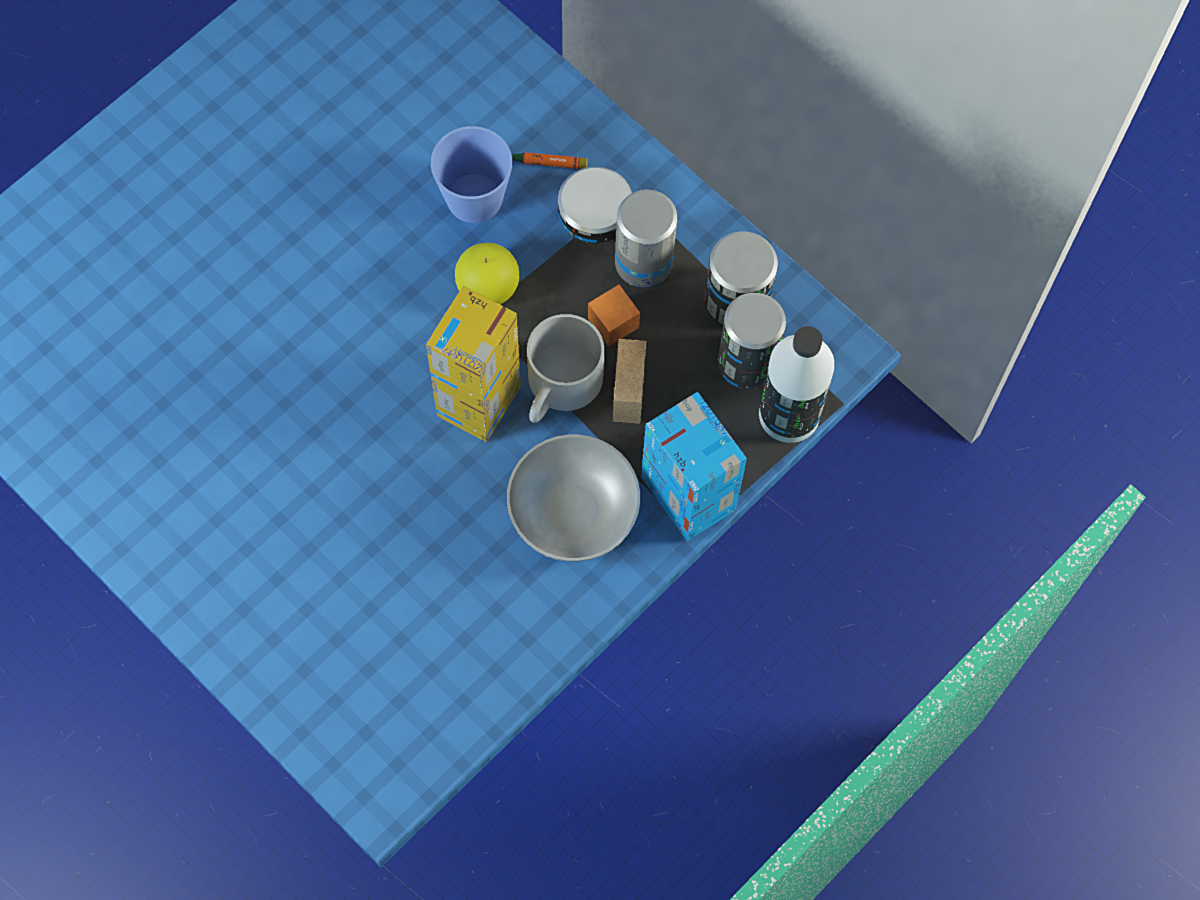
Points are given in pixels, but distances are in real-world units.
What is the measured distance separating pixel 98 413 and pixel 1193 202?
190.7 centimetres

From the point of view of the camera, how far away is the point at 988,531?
3399 millimetres

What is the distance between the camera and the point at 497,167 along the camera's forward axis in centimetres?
256.1

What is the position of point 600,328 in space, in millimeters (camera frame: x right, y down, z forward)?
(1, -136, 2510)

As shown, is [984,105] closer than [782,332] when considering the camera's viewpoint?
No

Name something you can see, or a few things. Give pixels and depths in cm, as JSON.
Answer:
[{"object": "can", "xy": [645, 238], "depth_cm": 243.6}]

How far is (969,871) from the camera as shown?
3219 mm

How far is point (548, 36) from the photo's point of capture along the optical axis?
3.690m

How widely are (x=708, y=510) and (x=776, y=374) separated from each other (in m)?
0.164

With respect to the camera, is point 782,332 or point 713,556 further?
point 713,556

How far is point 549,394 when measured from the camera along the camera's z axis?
246.0 centimetres

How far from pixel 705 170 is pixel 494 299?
1.050 m

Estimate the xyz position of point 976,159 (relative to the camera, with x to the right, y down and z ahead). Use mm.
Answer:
(471, -364, 2806)

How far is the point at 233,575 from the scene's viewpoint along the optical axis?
2425 mm

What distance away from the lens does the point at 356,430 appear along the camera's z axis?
2.485 metres

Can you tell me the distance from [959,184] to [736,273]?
569 millimetres

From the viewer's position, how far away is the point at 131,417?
2.488 meters

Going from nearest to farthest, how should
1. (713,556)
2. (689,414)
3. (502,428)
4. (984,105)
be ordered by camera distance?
(689,414) → (502,428) → (984,105) → (713,556)
